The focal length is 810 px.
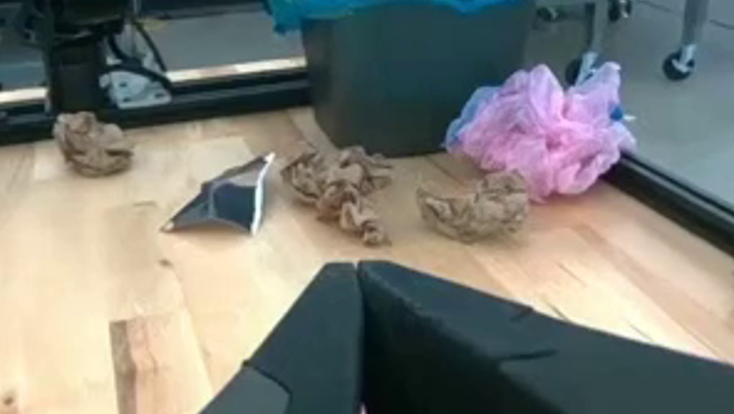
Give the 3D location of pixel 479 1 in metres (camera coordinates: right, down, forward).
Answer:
(0.077, -0.144, 0.563)

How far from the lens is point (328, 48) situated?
62.1 centimetres

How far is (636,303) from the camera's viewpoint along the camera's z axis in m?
0.45

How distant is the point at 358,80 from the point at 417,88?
0.150ft

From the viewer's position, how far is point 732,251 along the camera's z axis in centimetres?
50.4

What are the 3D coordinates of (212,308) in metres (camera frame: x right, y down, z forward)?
(-0.088, 0.057, 0.449)

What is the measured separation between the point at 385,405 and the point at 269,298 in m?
0.38

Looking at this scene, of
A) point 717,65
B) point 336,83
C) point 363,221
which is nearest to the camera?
point 363,221

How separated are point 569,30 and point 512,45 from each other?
3.28 metres

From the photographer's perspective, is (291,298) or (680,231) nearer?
(291,298)

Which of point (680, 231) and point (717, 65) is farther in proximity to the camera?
point (717, 65)

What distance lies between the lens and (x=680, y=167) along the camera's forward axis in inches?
101.43

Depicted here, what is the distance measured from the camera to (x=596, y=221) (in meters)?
0.55

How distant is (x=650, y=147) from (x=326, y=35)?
230.7 cm

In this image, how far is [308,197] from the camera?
57.5cm

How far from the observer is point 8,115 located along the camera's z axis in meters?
0.71

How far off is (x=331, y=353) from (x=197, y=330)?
1.198 feet

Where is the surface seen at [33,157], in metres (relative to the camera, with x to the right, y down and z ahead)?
(-0.285, -0.042, 0.657)

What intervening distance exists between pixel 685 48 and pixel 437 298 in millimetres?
3665

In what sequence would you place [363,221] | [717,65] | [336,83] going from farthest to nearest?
1. [717,65]
2. [336,83]
3. [363,221]

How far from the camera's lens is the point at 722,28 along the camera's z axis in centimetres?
401.9

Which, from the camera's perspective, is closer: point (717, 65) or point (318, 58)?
point (318, 58)

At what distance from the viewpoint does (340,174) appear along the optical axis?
58.6cm
